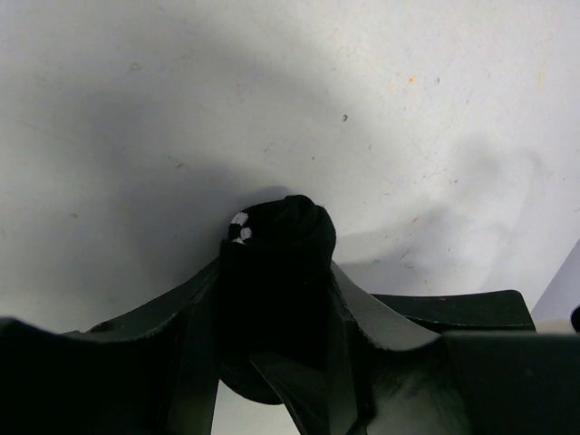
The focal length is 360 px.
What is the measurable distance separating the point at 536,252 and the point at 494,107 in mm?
298

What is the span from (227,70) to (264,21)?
2.0 centimetres

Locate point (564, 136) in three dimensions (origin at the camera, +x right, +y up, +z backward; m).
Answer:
(0.249, 0.075, -0.316)

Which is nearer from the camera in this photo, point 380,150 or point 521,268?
point 380,150

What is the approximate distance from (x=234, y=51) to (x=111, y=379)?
9.9 cm

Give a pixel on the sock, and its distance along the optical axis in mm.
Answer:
(276, 237), 133 mm

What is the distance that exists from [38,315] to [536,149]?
0.350 m

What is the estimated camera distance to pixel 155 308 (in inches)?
3.44

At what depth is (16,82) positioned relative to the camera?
0.086 m

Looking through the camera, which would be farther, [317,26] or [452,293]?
[452,293]

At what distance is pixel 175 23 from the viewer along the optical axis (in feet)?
0.329

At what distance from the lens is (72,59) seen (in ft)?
0.296

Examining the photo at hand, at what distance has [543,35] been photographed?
21.9 cm

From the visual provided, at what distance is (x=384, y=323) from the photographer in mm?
79

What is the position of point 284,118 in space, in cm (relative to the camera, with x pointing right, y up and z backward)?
(-0.2, 3.9, -13.6)

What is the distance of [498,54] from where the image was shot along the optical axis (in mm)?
200

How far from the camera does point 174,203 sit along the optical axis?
125 millimetres

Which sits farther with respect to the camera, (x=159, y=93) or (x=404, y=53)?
(x=404, y=53)
